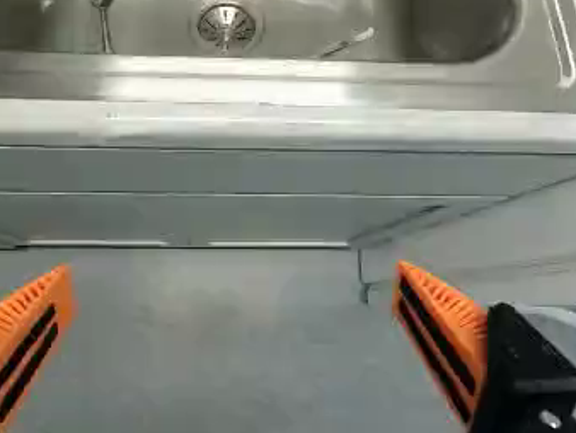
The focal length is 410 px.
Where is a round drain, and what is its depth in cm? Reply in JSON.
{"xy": [227, 28], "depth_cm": 60.4}
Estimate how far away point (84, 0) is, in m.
0.591
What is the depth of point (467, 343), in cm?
12.5
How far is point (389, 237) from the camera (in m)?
0.950
